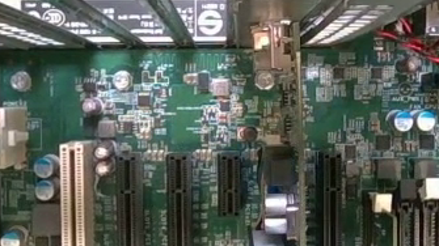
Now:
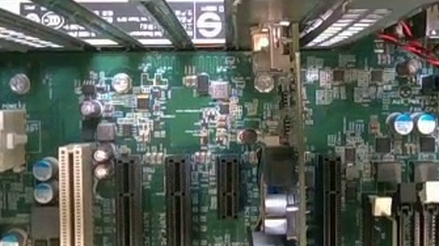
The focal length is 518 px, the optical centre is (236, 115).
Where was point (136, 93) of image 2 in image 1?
[137, 91]
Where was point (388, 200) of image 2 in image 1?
[388, 197]
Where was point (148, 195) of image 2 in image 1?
[149, 192]
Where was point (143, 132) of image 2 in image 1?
[144, 130]
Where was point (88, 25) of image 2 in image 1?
[90, 22]
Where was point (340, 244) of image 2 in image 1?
[340, 240]
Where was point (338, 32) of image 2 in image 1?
[339, 28]
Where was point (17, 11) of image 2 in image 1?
[19, 8]
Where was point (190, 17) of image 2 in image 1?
[191, 15]
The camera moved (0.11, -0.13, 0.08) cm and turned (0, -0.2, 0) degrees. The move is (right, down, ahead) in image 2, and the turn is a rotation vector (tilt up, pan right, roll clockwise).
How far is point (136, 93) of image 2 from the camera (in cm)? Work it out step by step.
Same point in image 1: (137, 91)
Lens distortion: small
With the camera's turn undone = (137, 91) rotated by (0, 0.2, 0) degrees = (139, 91)
Disparity in x = 139 − 136 = 3 px, too small to triangulate
Depth ≈ 21.3 cm
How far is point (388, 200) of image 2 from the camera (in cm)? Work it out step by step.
Same point in image 1: (388, 197)
Lens distortion: small
With the camera's turn undone = (388, 197) rotated by (0, 0.2, 0) degrees = (390, 197)
Disparity in y = 197 − 200 = -3 px, too small to triangulate
Depth ≈ 19.5 cm
